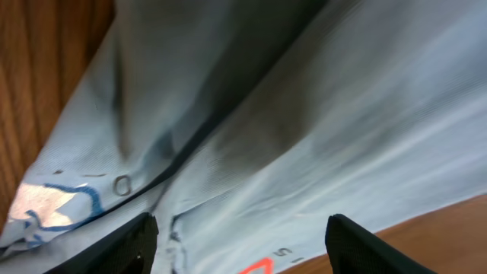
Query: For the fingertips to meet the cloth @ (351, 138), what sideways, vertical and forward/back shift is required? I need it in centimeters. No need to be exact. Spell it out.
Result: Five centimetres right, then two centimetres up, then four centimetres forward
